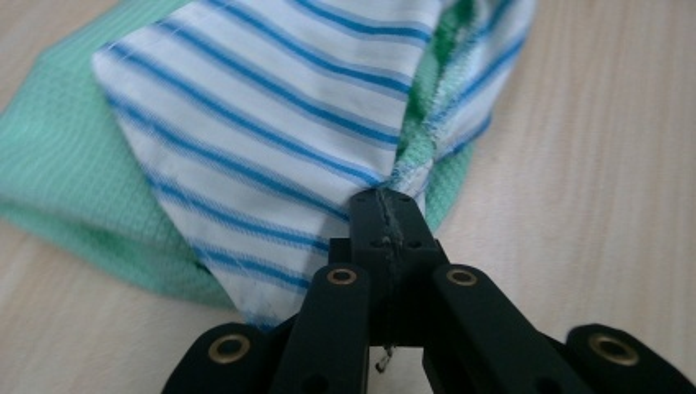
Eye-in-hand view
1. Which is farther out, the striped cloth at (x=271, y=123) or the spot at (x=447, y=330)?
The striped cloth at (x=271, y=123).
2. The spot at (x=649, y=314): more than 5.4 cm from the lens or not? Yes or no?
Yes.
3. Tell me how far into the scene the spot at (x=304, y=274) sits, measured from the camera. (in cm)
Around 9.4 cm.
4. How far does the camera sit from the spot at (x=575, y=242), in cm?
Around 12.5 cm.
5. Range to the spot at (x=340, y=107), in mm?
Around 113 mm.
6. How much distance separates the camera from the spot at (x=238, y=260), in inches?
Around 3.7 in.
